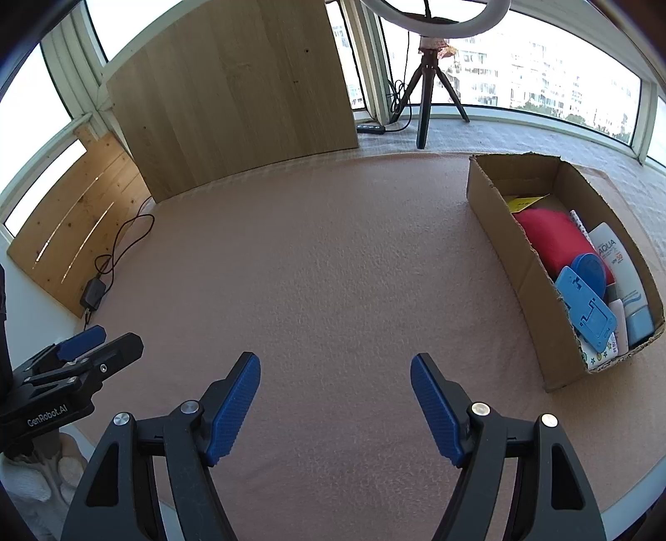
The spot at (249, 221) appears at a camera distance of 14.4 inches.
The spot at (381, 274) appears at a camera distance of 10.2 inches.
The spot at (282, 468) appears at a camera distance of 6.9 inches.
The spot at (547, 336) appears at a camera distance of 5.9 inches.
The spot at (526, 298) appears at a camera distance of 7.2 inches.
The spot at (341, 182) appears at a camera distance of 14.4 inches.
